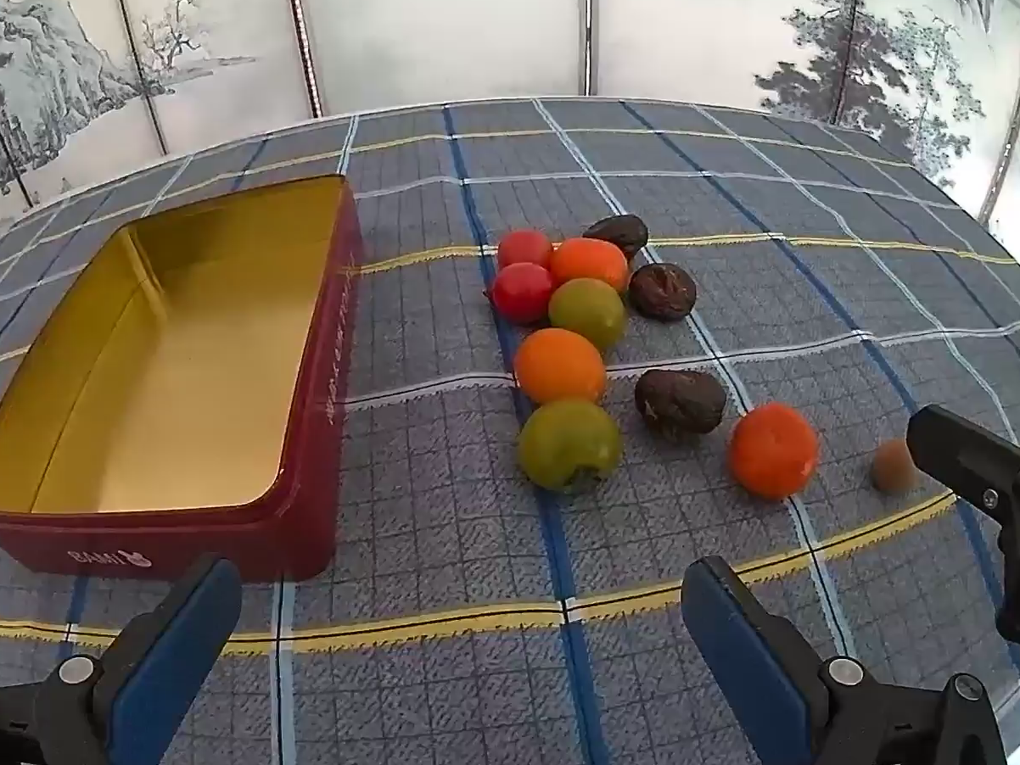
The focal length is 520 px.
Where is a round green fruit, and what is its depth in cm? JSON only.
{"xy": [586, 307], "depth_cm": 22.4}
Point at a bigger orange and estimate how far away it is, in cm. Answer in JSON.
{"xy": [558, 365], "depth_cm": 20.3}
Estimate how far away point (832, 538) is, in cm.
16.7
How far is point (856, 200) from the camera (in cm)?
36.2
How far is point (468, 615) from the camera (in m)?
0.164
